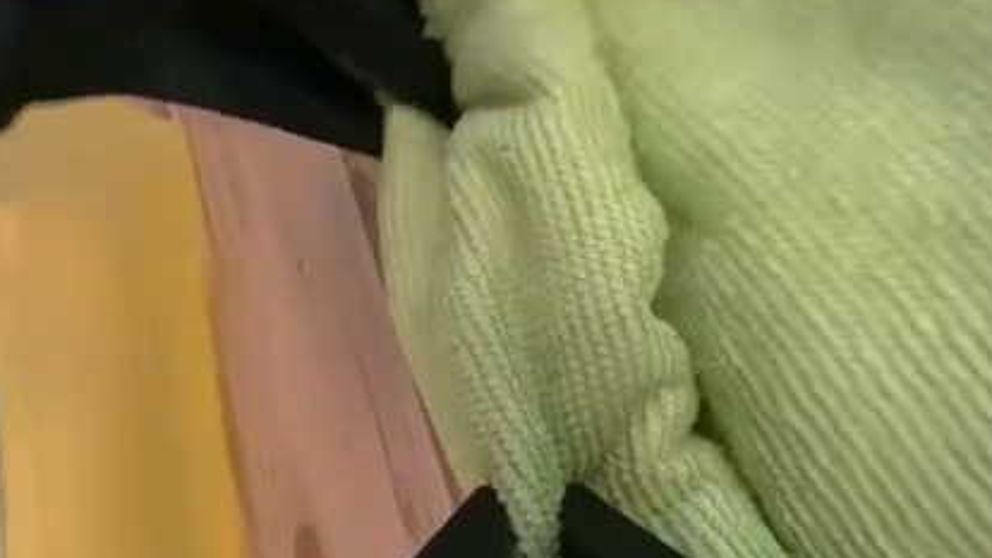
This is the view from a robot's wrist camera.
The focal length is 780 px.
The lime green towel @ (799, 226) - right of the hand or not?

Yes

From this vantage point, how far off is the lime green towel @ (799, 226)? A rough figure will do.

Approximately 10 centimeters

up or down, gripper frame, gripper line to the lime green towel @ (799, 226), how far
A rough figure will do.

4 centimeters up

